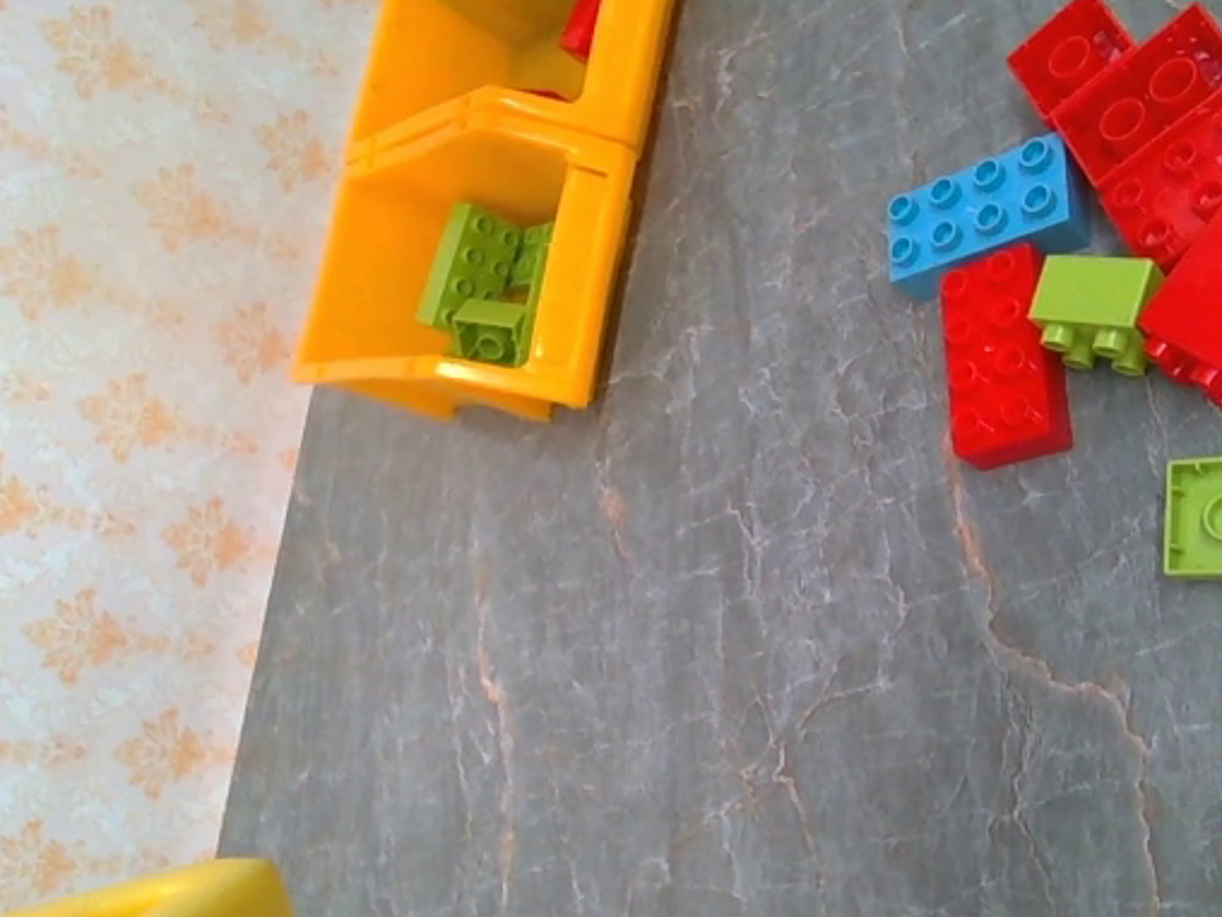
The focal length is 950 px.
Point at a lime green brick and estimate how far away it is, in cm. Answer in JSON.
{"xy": [1090, 297], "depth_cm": 26.2}
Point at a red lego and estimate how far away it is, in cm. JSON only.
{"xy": [1006, 381], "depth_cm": 28.8}
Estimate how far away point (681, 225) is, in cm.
43.2
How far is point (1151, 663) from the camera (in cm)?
26.4
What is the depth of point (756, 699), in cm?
35.3
